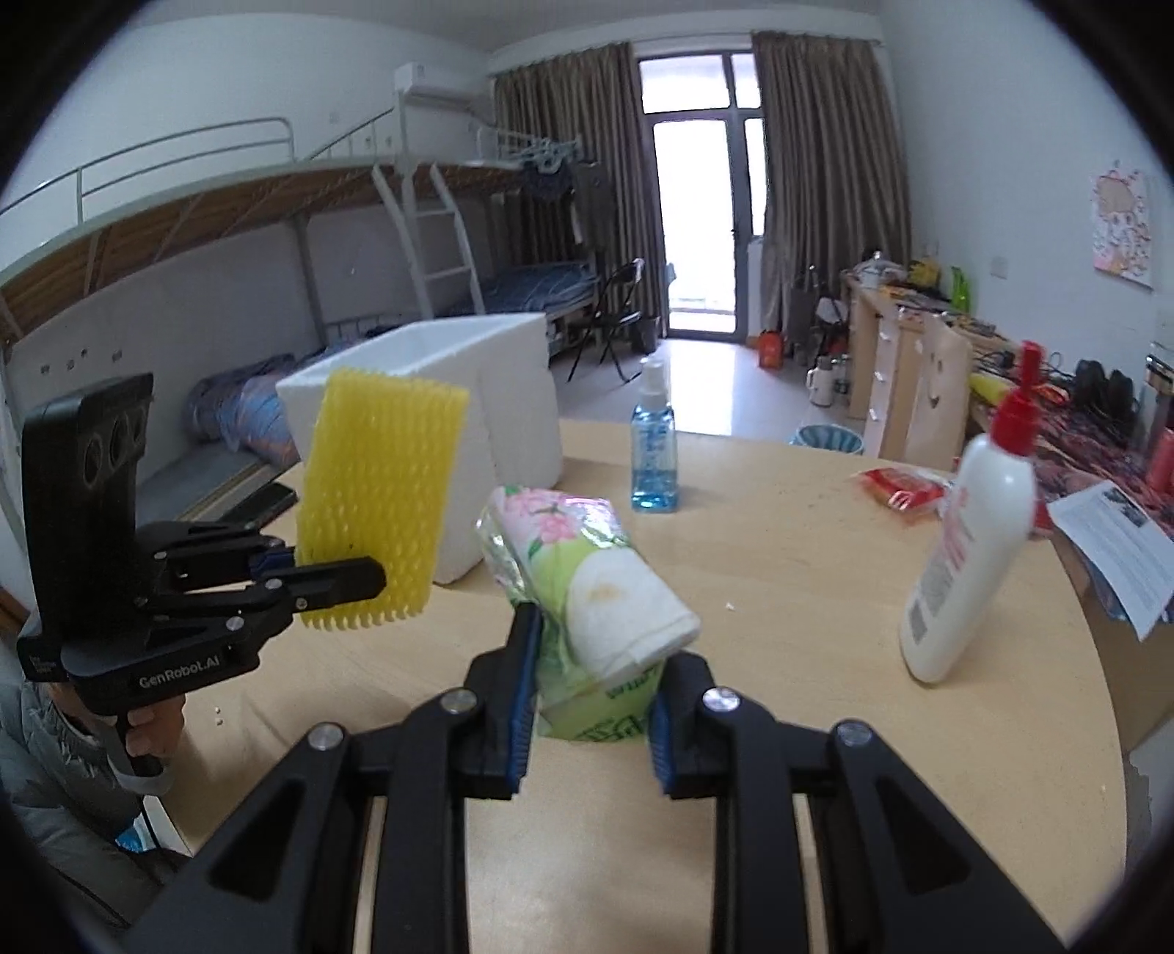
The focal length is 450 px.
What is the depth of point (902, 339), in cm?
114.6
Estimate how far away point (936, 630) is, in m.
0.187
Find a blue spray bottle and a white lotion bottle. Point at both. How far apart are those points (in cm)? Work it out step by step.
Blue spray bottle: at (654, 422), depth ≈ 34.1 cm
White lotion bottle: at (960, 574), depth ≈ 16.9 cm
Offset in the image plane ≈ 17.0 cm
Depth offset = 34.1 − 16.9 = 17.2 cm
Straight-line distance = √(offset in the image plane² + depth offset²) = √(17.0² + 17.2²) = 24.2 cm
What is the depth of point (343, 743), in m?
0.063
